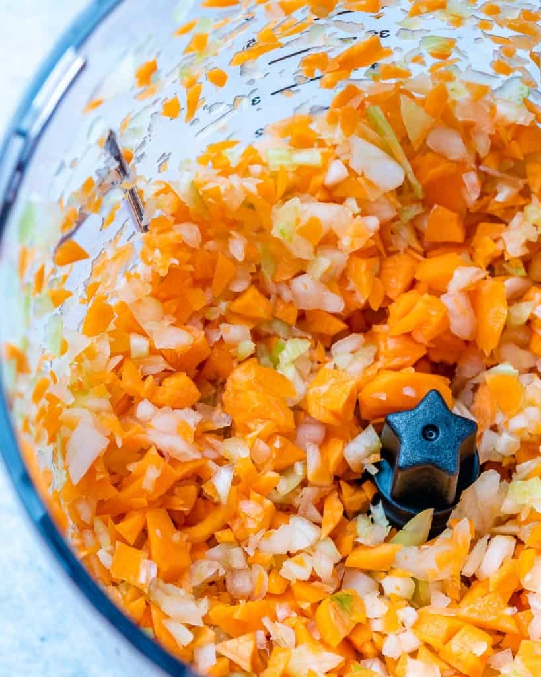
Can you estimate how wide the star-shaped cap top actually is in centimetres? Tell me briefly. Approximately 2.1cm.
Determine the length of the diced carrot seen at [399, 392]. (Unit: centimetres) Tell me briefly. close to 2.3cm
In the real world, how long is the chopped celery seen at [393, 145] in centimetres? Answer in a sentence. I'd say 2.6cm.
depth from camera for the star-shaped cap top
(Unit: centimetres) Answer in a sentence. The depth is 29.6cm.
How much distance lies between the chopped onion seen at [83, 449] and the chopped celery seen at [393, 145], point to point in centimetres? Tell me briefly. Around 10.9cm, point to point.
Depth estimate for the chopped onion seen at [83, 449], please. (Unit: centimetres) Answer in a sentence. It's about 28.7cm away.
